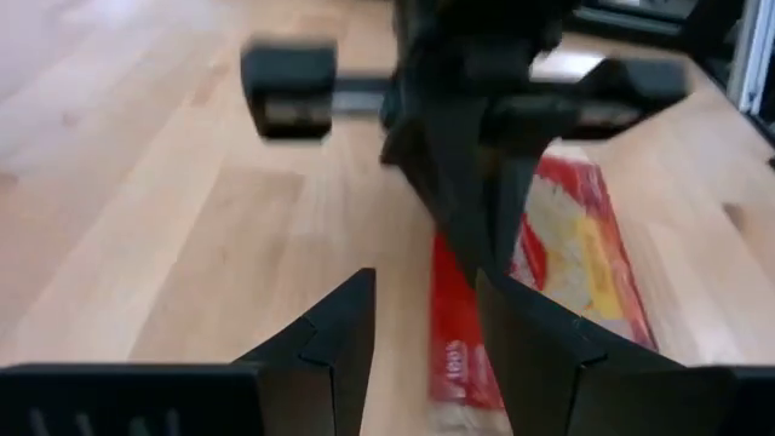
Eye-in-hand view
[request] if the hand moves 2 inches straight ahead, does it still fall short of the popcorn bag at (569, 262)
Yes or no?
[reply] Yes
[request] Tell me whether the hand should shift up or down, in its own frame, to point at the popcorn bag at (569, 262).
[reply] Down
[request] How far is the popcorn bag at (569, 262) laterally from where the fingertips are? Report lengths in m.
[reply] Right: 0.083 meters
